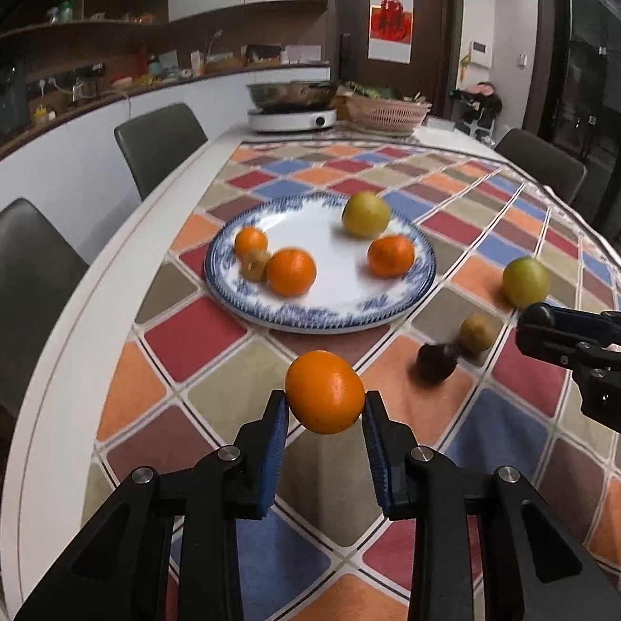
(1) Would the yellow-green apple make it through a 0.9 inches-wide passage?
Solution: Nope.
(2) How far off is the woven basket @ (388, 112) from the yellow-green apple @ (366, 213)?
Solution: 21.1 inches.
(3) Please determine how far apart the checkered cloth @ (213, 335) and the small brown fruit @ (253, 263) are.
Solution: 2.7 inches.
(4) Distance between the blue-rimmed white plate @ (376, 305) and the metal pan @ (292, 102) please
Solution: 26.3 inches.
